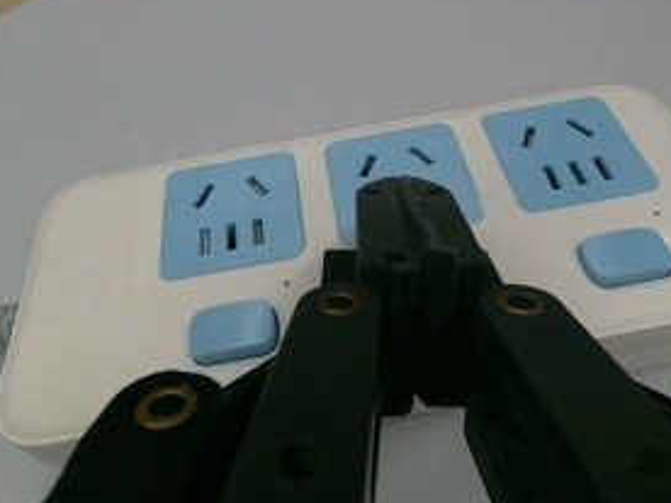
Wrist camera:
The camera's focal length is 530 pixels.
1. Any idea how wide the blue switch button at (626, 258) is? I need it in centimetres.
1.1 centimetres.
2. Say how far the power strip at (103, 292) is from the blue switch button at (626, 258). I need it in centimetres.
11.6 centimetres.
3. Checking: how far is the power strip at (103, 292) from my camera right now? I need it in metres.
0.120 metres.
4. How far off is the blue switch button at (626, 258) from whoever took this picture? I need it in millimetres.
111 millimetres.
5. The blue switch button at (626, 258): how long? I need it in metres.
0.019 metres.
